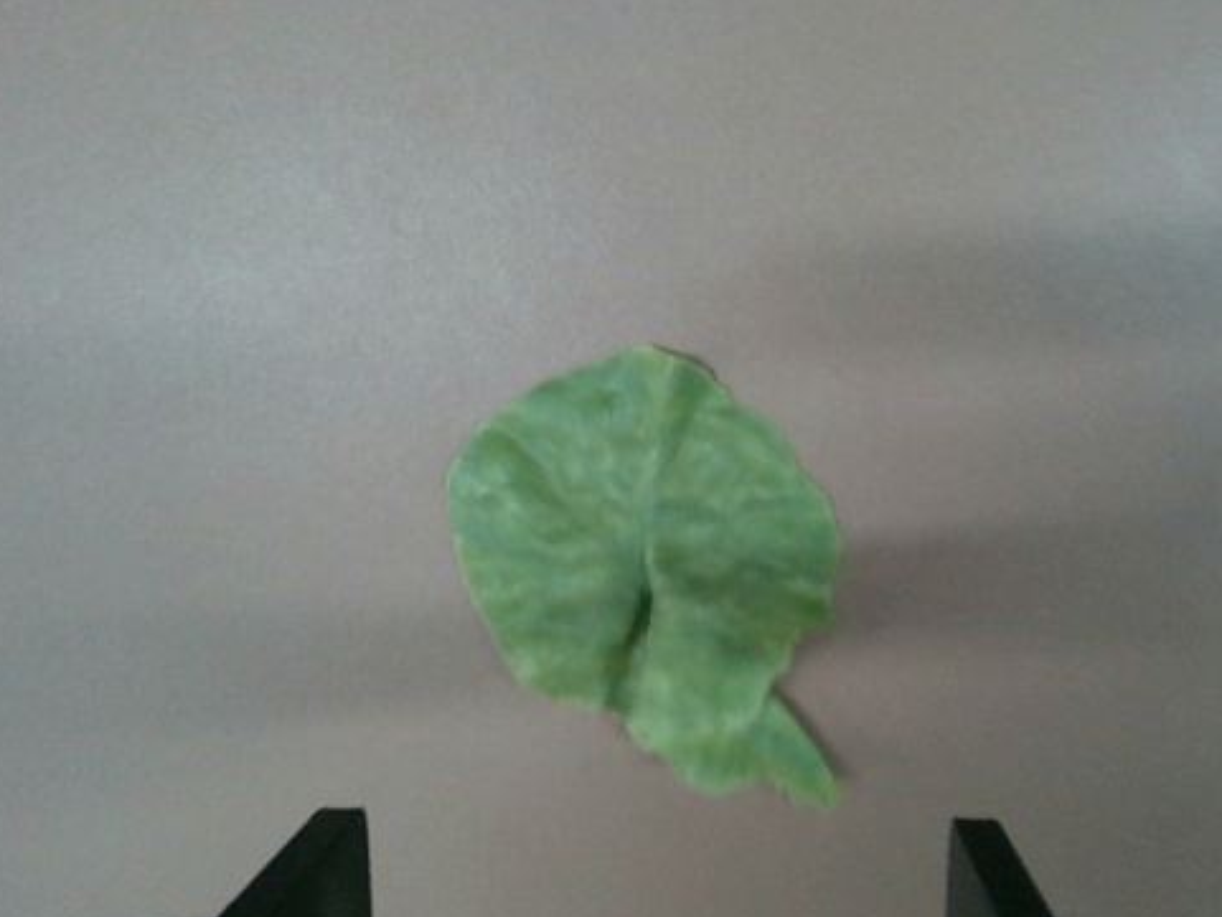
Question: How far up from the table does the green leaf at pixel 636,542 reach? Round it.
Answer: 2 centimeters

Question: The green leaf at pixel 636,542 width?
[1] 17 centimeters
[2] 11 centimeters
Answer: [2] 11 centimeters

